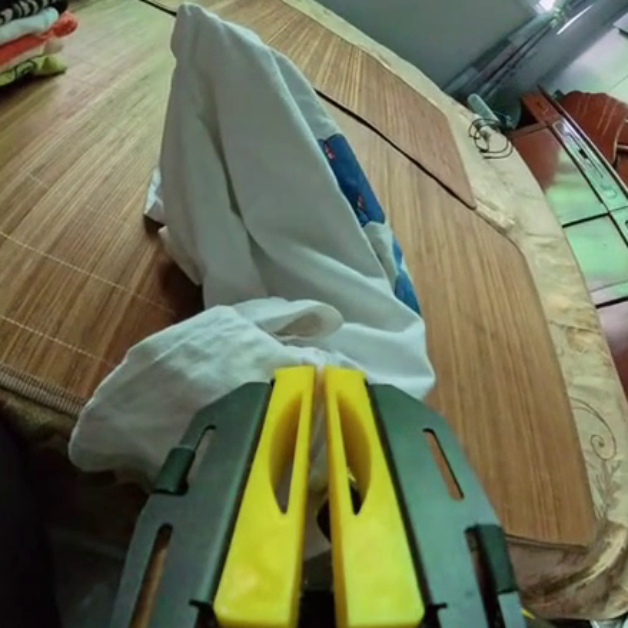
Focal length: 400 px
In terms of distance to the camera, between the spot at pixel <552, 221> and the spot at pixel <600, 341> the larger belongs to the spot at pixel <552, 221>.
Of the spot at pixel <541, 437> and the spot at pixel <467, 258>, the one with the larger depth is the spot at pixel <467, 258>.
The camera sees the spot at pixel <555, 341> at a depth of 132 cm.
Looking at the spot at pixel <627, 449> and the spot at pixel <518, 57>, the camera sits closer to the spot at pixel <627, 449>.
